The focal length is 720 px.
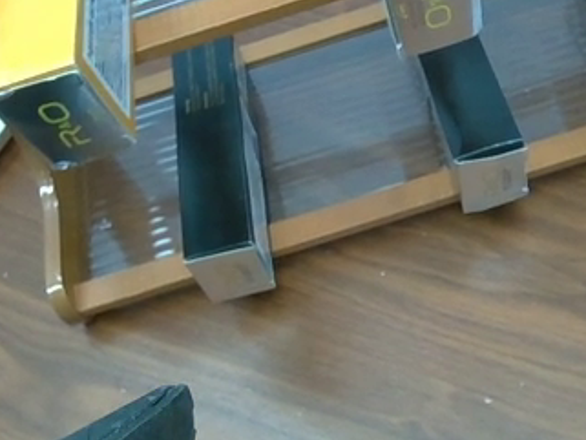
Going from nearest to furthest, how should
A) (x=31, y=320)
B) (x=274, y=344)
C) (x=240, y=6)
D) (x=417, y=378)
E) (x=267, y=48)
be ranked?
(x=240, y=6), (x=417, y=378), (x=274, y=344), (x=31, y=320), (x=267, y=48)

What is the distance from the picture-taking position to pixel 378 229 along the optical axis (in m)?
0.465

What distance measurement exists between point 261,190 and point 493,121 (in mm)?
150

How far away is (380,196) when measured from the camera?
0.450 m

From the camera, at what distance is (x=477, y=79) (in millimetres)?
416

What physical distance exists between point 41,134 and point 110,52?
47 millimetres

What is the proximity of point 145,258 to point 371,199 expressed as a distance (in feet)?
0.521

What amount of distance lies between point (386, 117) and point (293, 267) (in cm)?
12.7

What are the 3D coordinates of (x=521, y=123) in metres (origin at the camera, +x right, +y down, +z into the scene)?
(0.150, -0.064, 0.467)

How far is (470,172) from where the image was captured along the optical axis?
0.392 m

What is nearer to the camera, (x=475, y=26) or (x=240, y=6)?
(x=475, y=26)

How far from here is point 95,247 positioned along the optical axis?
1.690 feet

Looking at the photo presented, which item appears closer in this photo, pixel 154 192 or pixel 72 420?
pixel 72 420

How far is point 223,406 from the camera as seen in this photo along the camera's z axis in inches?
16.83

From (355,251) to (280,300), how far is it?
2.24 inches

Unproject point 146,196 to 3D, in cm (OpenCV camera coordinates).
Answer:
(-10.0, -1.5, 52.9)

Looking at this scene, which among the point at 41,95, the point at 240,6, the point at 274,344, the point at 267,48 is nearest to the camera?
the point at 41,95

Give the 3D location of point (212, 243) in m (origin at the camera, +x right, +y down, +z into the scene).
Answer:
(-0.043, 0.014, 0.404)

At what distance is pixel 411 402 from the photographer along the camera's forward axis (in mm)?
394

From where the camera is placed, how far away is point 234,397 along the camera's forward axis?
16.86 inches

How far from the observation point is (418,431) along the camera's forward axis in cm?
38.3

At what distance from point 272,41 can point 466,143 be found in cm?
21.7
